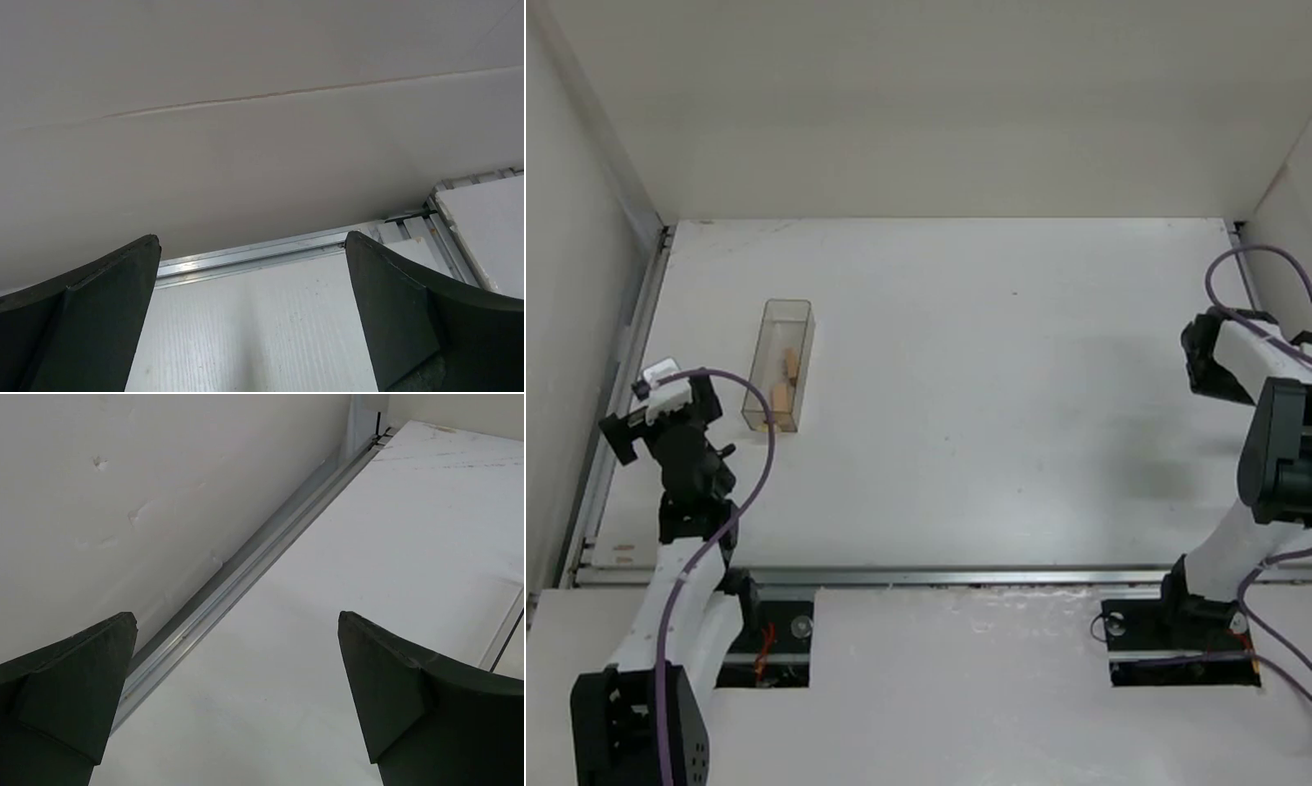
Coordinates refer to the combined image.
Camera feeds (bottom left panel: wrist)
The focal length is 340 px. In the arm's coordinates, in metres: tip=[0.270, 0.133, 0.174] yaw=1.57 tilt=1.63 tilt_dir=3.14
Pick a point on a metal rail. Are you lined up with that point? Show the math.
Metal rail: pixel (228, 586)
Going straight down, the gripper lands at: (268, 739)
Offset right in the picture: about -0.040 m
Offset up in the picture: about 0.170 m
Picture right, in the arm's axes = (cos(yaw), sin(yaw)) = (cos(1.57), sin(1.57)) = (0.001, 1.000)
Picture up, in the arm's axes = (-sin(yaw), cos(yaw)) = (-1.000, 0.001)
Move = offset right * picture right + offset up * picture up = -0.040 * (0.001, 1.000) + 0.170 * (-1.000, 0.001) = (-0.170, -0.040) m
Target = tip + move = (0.270, 0.133) + (-0.170, -0.040) = (0.100, 0.093) m
Distance to move = sqrt((-0.170)^2 + (-0.040)^2) = 0.175 m
Lined up (within 0.02 m)? 0.175 >= 0.02, so no
